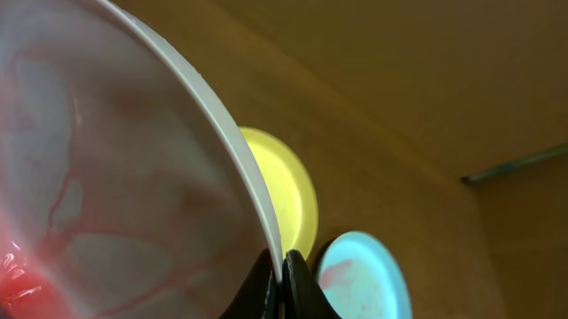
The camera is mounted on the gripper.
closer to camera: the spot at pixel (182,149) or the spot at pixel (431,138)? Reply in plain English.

the spot at pixel (182,149)

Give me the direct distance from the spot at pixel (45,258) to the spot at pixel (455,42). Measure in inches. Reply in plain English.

Roughly 23.2 inches in a straight line.

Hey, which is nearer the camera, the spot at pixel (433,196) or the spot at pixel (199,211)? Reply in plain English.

The closer one is the spot at pixel (199,211).

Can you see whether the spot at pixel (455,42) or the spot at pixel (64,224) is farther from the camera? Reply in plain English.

The spot at pixel (455,42) sits farther back.

